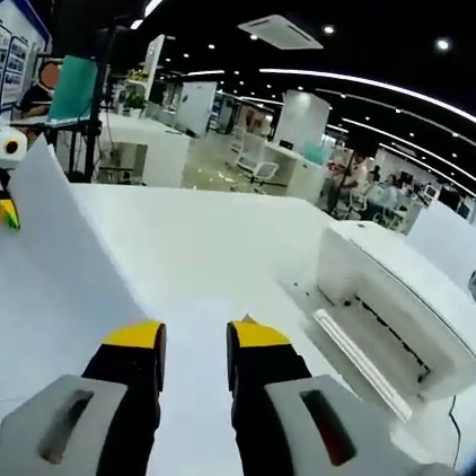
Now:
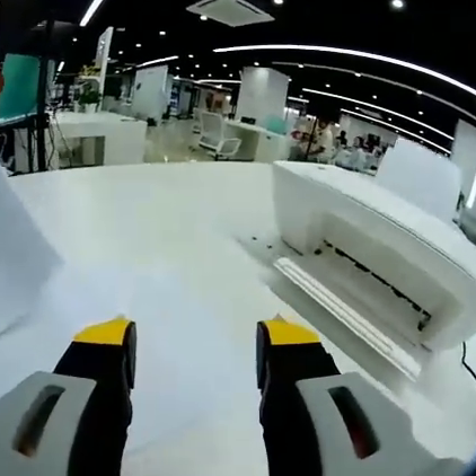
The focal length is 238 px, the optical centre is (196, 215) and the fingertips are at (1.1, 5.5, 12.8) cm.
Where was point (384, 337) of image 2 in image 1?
[388, 385]
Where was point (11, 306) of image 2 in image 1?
[69, 336]
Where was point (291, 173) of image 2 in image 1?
[336, 233]
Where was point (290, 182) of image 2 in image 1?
[334, 241]
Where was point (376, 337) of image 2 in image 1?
[382, 384]
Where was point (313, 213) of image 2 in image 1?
[348, 271]
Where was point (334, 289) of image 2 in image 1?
[357, 341]
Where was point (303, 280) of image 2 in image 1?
[335, 331]
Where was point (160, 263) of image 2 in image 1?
[209, 297]
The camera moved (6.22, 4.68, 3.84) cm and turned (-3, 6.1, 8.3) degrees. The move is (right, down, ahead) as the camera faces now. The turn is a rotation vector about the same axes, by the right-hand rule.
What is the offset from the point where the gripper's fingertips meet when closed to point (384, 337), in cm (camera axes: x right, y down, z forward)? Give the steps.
Match in image 1: (388, 385)
Lens distortion: too large to triangulate
Depth ≈ 18.7 cm
Right of the camera ≈ 22.3 cm
Down from the camera ≈ 14.5 cm
Offset = (right, down, depth) - fingertips = (22.3, 14.5, 18.7) - (1.1, 5.5, 12.8) = (21.2, 9.0, 5.9) cm
Between the fingers? no
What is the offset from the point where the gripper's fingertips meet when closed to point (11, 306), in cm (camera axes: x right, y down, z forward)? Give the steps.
Match in image 1: (69, 336)
Lens distortion: too large to triangulate
Depth ≈ 19.4 cm
Right of the camera ≈ -20.8 cm
Down from the camera ≈ 10.2 cm
Offset = (right, down, depth) - fingertips = (-20.8, 10.2, 19.4) - (1.1, 5.5, 12.8) = (-21.9, 4.7, 6.6) cm
Between the fingers? no
